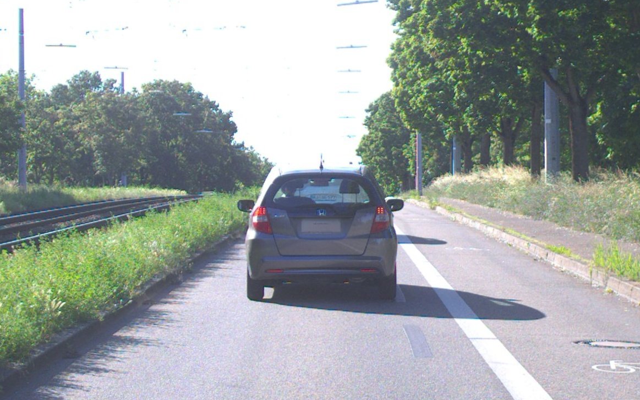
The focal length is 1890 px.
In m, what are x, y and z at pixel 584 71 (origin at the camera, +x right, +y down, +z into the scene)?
(7.20, -3.47, 51.16)

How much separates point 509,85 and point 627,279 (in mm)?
38124

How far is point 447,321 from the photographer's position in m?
18.0

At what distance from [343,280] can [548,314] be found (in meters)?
2.26

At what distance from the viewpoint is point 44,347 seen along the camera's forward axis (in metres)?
13.2

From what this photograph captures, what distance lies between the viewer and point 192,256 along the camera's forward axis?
82.3ft

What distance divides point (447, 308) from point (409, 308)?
388 millimetres

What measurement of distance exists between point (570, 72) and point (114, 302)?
4411cm

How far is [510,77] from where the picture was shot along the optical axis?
201 ft

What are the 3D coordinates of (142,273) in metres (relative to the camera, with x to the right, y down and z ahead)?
(-1.84, 0.76, 19.67)

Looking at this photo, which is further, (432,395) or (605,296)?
(605,296)

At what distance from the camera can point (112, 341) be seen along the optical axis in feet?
51.6

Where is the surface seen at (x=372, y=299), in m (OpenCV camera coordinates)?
(0.58, 1.09, 20.70)

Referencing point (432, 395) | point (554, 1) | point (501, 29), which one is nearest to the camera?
point (432, 395)

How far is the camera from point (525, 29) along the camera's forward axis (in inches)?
1922

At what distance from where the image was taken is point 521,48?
60.7 m

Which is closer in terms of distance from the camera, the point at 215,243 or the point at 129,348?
the point at 129,348

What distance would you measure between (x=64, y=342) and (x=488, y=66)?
48024 millimetres

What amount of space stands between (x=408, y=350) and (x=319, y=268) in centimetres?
465

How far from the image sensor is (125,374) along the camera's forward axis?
13.5 meters

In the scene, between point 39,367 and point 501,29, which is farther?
point 501,29

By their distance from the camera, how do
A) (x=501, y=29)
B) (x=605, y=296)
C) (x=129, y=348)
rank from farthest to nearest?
(x=501, y=29) → (x=605, y=296) → (x=129, y=348)

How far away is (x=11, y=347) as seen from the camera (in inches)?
494
